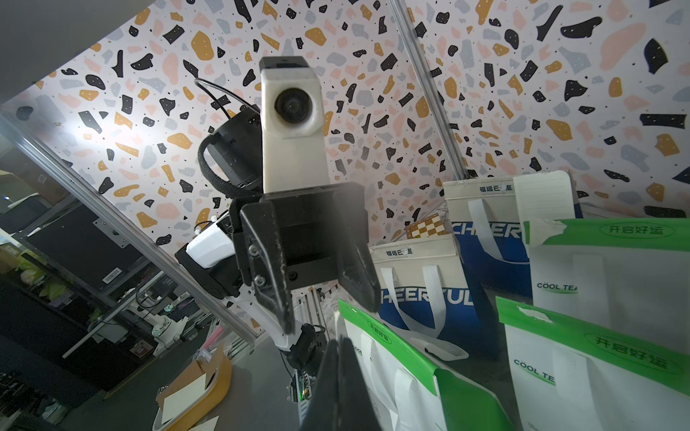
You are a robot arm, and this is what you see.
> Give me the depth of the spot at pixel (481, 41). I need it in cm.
From the viewpoint of this photo, the spot at pixel (481, 41) is 59 cm away.
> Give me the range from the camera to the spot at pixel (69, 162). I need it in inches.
The camera is separated from the spot at pixel (69, 162) by 25 in.
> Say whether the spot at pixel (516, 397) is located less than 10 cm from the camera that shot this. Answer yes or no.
No
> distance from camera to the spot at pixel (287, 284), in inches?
From the viewpoint of this photo, the spot at pixel (287, 284) is 4 in away.
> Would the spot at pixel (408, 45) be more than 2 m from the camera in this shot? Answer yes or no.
No
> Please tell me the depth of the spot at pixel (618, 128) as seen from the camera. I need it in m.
From the viewpoint of this photo, the spot at pixel (618, 128) is 0.46 m away.
